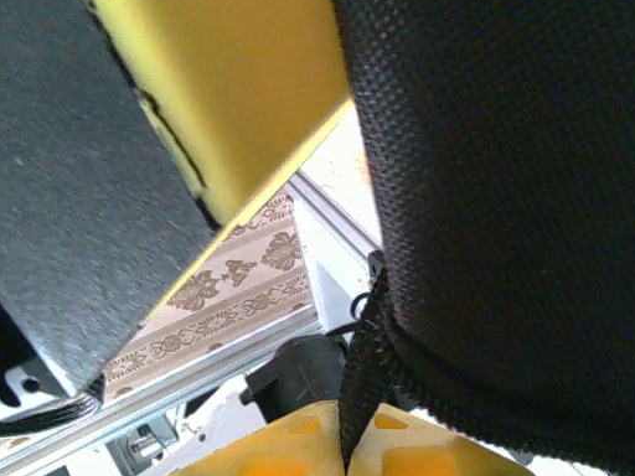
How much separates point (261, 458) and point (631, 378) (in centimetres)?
5.2

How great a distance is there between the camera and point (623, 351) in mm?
60

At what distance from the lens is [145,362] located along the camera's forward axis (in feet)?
2.21

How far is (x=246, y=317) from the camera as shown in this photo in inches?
28.29

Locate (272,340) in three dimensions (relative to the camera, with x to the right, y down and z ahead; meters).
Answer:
(-0.068, 0.156, 0.742)

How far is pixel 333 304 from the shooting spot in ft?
2.13

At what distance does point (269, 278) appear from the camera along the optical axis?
2.297ft

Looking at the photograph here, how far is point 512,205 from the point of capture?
5.7 cm

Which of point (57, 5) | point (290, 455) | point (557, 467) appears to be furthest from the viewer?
point (557, 467)

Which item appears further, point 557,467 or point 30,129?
point 557,467

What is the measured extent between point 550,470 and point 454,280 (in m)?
0.33

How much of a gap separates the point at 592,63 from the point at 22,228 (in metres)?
0.07

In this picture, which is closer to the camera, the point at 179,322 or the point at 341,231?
the point at 341,231

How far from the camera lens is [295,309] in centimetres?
75.7

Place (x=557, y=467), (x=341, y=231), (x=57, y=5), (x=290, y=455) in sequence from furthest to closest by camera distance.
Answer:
(x=341, y=231) > (x=557, y=467) > (x=290, y=455) > (x=57, y=5)

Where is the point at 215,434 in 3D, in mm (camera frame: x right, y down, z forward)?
(-69, 133, 329)

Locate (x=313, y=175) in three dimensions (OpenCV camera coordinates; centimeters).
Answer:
(-0.4, -6.6, 51.5)

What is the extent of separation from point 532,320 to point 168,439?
91.7 cm

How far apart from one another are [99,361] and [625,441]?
7.1 cm

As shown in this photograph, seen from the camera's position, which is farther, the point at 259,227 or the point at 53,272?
the point at 259,227

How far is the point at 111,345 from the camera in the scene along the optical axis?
64 mm

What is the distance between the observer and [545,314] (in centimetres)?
6.2

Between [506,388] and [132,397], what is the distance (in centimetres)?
71.3
